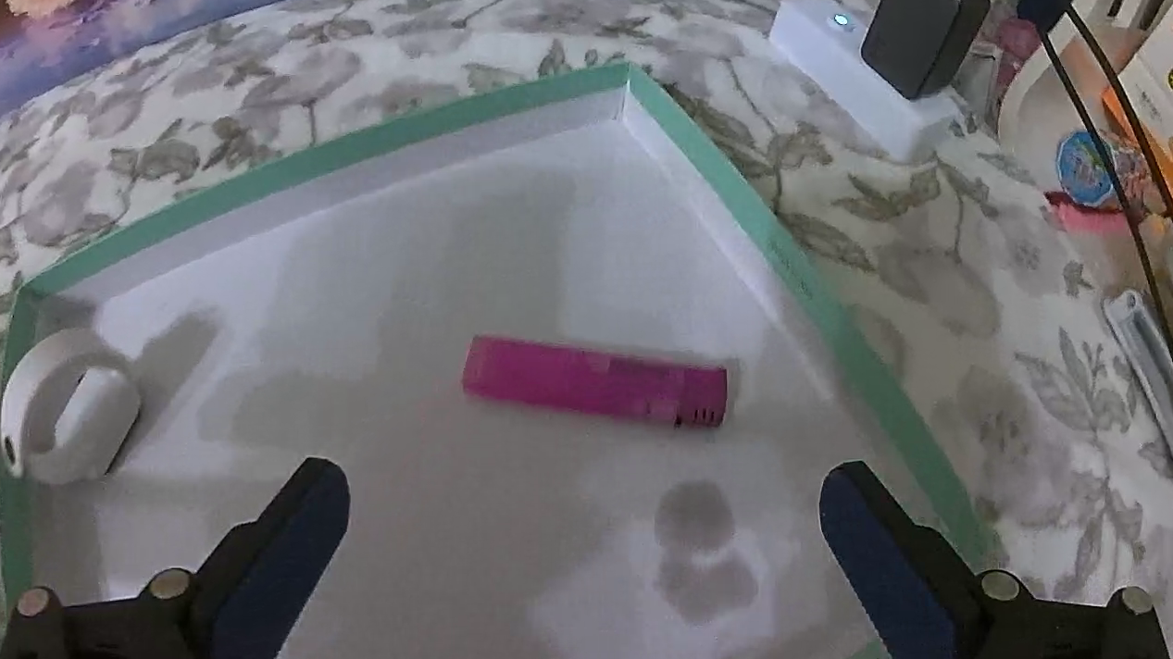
> If a cloth were dragged sideways across the view toward the right, which would be the final one it met, the magenta lighter-shaped stick at (595, 382) or the dark charger at (920, 32)?
the dark charger
> If x-coordinates increased from the right edge toward the left edge, would the magenta lighter-shaped stick at (595, 382) have a lower x-coordinate than the dark charger at (920, 32)?
no
> If a gradient fades the image to black at its bottom edge, which of the dark charger at (920, 32) or the magenta lighter-shaped stick at (595, 382) would be dimmed more?
the magenta lighter-shaped stick
